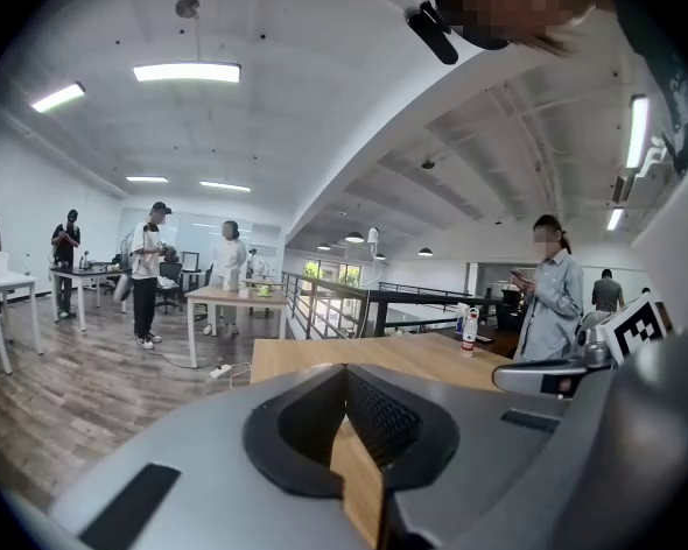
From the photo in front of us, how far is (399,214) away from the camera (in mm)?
5702

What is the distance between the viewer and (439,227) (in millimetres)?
5710

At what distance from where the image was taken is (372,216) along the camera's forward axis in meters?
5.952

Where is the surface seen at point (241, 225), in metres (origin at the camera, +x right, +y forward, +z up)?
(-2.835, 4.416, 1.390)

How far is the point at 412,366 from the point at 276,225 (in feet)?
16.857

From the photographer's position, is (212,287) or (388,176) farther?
(388,176)

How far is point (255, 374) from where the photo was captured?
1.524 feet

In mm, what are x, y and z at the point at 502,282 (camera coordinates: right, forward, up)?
(5187, 4605, -225)

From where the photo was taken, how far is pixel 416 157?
9.845 feet

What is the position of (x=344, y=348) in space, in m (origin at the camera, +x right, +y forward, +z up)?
(0.002, 0.770, -0.342)

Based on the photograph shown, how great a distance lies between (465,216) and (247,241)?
22.422 ft

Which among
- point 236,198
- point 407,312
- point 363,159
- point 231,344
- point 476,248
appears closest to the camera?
point 363,159

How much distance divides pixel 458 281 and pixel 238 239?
20.152ft

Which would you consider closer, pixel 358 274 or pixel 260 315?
pixel 260 315

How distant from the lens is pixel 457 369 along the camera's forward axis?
1.961ft

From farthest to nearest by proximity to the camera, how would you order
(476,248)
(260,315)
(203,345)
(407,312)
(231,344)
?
(407,312), (476,248), (260,315), (231,344), (203,345)

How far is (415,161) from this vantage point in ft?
10.253

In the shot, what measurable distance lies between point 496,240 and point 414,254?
2.859 metres

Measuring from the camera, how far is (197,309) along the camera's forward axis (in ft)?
9.603

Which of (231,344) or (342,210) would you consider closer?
(231,344)

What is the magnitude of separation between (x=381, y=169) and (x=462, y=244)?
382.7cm

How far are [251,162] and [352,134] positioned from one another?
332.3 centimetres

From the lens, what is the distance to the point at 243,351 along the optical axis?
6.159 ft
